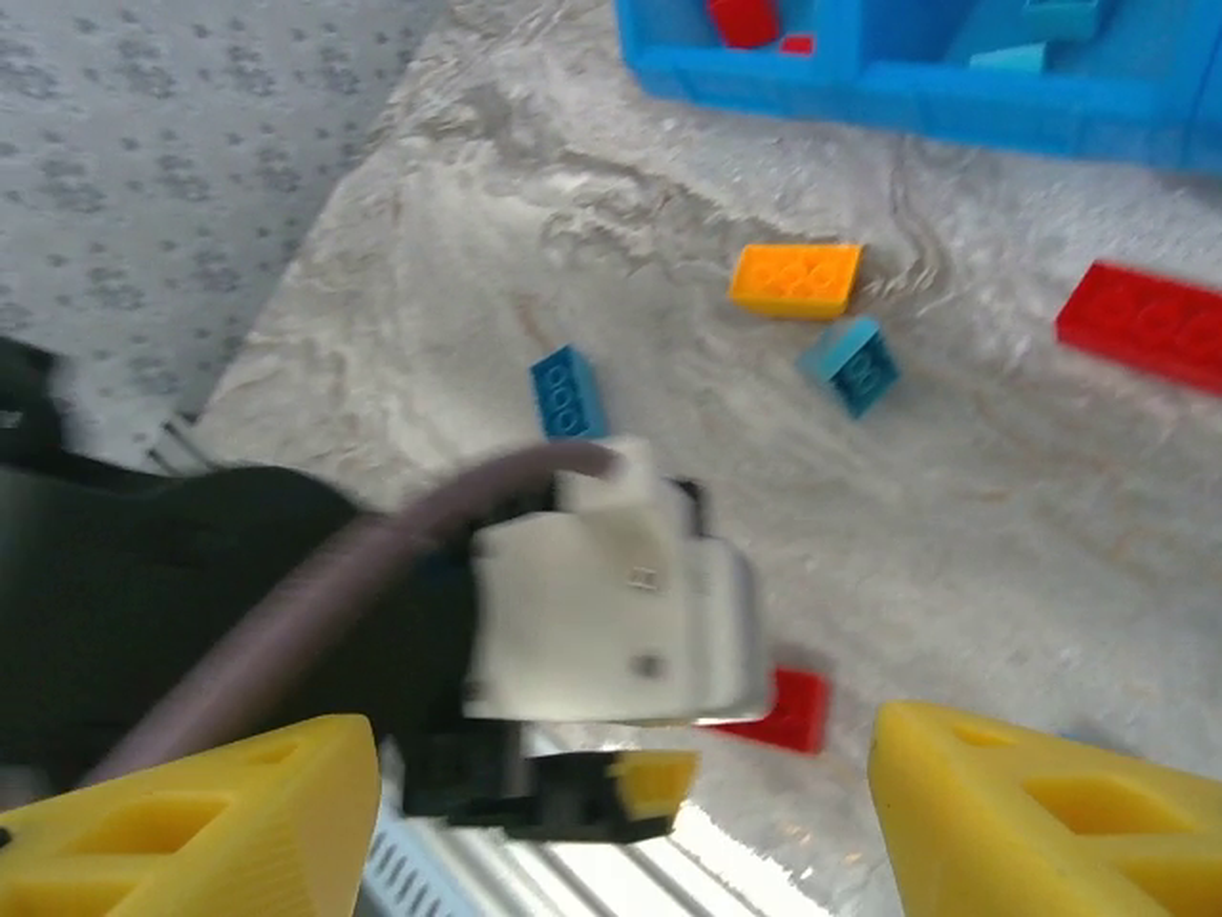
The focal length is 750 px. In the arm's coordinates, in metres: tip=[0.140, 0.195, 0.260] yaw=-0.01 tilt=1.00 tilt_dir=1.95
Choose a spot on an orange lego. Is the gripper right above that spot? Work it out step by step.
Orange lego: at (783, 281)
Going straight down, the gripper lands at: (951, 789)
Gap right in the image ~ -0.030 m
Gap up in the image ~ 0.240 m
Image right, in the arm's axes = (cos(yaw), sin(yaw)) = (cos(-0.01), sin(-0.01)) = (1.000, -0.010)
Image up, in the arm's axes = (-sin(yaw), cos(yaw)) = (0.010, 1.000)
Move = gap right * image right + gap up * image up = -0.030 * (1.000, -0.010) + 0.240 * (0.010, 1.000) = (-0.028, 0.240) m
Target = tip + move = (0.140, 0.195) + (-0.028, 0.240) = (0.112, 0.435) m
Length of the move = sqrt((-0.028)**2 + 0.240**2) = 0.242 m
Lined up (within 0.02 m)? 0.242 >= 0.02, so no
